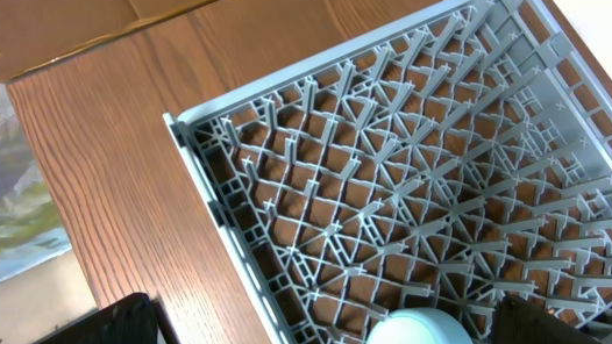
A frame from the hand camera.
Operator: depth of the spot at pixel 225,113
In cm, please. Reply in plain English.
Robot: The spot at pixel 225,113 appears at a camera distance of 51.7 cm.
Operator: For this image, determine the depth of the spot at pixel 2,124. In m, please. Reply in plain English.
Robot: The z-distance from the camera to the spot at pixel 2,124 is 0.624 m.
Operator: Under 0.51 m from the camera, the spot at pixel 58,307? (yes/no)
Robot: No.
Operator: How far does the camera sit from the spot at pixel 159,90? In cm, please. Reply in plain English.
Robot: The camera sees the spot at pixel 159,90 at a depth of 54.2 cm.
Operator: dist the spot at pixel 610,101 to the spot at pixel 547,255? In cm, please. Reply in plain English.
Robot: The real-world distance between the spot at pixel 610,101 and the spot at pixel 547,255 is approximately 21.1 cm.
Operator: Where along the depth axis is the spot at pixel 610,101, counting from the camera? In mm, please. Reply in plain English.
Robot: The camera sees the spot at pixel 610,101 at a depth of 453 mm.
